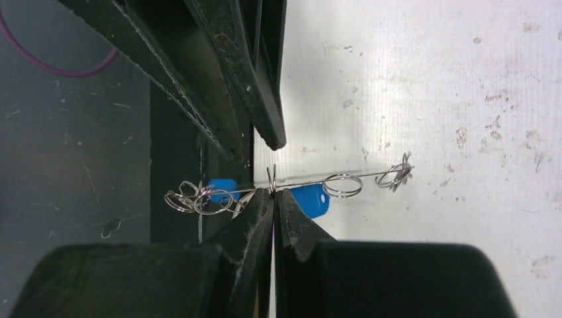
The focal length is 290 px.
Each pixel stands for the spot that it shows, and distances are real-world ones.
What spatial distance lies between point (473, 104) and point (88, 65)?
1.558 feet

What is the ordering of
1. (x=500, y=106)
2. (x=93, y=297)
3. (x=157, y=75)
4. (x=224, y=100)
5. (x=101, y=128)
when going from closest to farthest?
(x=93, y=297)
(x=157, y=75)
(x=224, y=100)
(x=500, y=106)
(x=101, y=128)

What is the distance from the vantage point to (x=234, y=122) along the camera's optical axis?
140 millimetres

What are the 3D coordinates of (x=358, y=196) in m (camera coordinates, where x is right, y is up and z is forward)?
(0.089, -0.042, 0.322)

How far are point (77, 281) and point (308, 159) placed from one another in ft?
1.003

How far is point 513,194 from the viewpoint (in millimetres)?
292

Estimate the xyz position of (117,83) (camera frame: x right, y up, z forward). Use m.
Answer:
(-0.213, 0.099, 0.378)

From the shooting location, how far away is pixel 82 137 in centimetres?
39.0

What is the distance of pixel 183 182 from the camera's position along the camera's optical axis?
358 mm

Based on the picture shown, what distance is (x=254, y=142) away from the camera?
1.135 feet

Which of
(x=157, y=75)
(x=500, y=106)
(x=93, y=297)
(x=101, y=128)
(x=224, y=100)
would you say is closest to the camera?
(x=93, y=297)

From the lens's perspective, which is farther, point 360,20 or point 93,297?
point 360,20

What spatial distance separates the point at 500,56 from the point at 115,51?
44.9 cm

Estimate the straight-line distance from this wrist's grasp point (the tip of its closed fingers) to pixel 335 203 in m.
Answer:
0.192

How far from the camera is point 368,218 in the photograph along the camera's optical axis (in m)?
0.320

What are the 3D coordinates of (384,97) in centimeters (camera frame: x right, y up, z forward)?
(11.6, 6.7, 31.5)

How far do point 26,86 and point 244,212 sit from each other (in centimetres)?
47.8

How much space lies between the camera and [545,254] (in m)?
0.287

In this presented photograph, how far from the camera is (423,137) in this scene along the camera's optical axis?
0.308 m

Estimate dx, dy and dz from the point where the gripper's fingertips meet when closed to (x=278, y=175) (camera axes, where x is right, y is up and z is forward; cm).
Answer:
(0.3, -0.1, 19.0)

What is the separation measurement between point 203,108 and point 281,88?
9.01 inches

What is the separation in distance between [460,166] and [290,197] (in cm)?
25.7

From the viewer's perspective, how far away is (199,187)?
35.5 cm

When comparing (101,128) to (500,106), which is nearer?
(500,106)

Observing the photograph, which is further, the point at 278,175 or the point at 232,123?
the point at 278,175

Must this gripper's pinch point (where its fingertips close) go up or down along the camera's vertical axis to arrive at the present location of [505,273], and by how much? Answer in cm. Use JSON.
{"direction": "down", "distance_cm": 10.1}

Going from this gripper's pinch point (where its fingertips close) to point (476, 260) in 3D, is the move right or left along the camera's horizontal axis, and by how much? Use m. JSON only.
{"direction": "right", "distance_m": 0.026}
